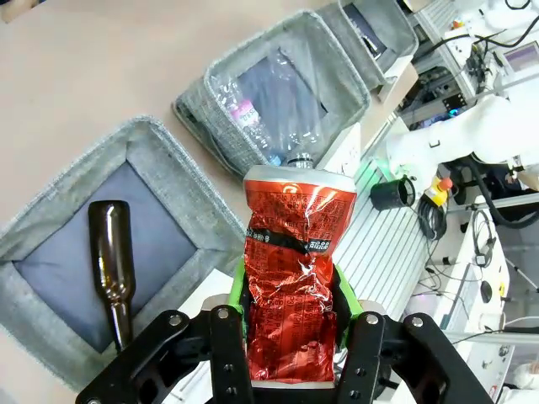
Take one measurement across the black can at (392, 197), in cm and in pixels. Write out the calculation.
True span ≈ 7.1 cm
Edge pixels: (390, 181), (394, 207)
Apparent span = √((394 − 390)² + (207 − 181)²) = 26 px
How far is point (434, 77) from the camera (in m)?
1.734
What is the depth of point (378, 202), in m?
0.811
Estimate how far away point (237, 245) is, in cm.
41.7
